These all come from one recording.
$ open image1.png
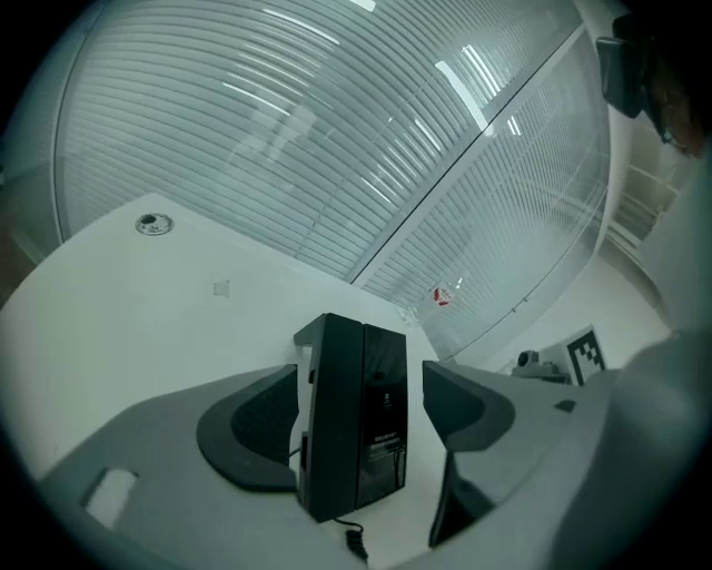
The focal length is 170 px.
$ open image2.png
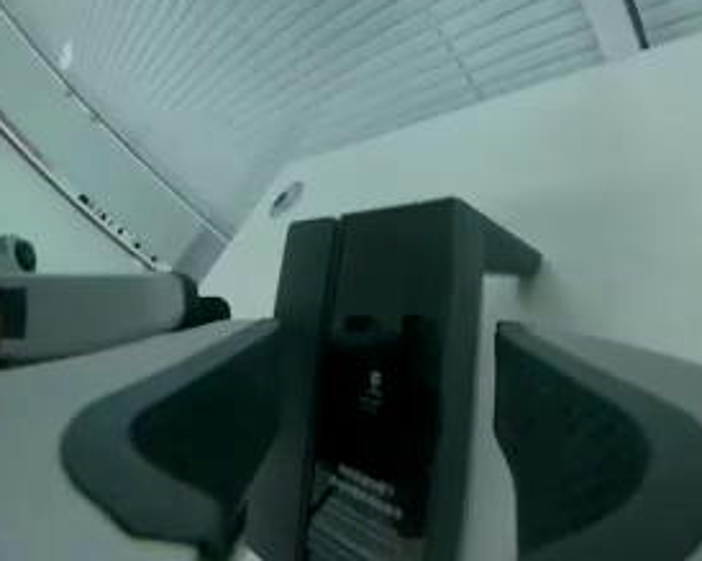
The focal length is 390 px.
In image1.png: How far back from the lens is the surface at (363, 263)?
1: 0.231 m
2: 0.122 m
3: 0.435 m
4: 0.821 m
3
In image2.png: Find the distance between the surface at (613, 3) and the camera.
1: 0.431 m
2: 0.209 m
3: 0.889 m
2
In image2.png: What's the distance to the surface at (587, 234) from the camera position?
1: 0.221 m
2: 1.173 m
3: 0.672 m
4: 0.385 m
1
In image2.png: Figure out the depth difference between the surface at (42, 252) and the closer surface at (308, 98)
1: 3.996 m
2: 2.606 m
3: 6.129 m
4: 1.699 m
4
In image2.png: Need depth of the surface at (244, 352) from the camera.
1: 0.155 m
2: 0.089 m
2
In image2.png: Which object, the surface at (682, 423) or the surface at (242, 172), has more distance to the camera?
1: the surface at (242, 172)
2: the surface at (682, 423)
1
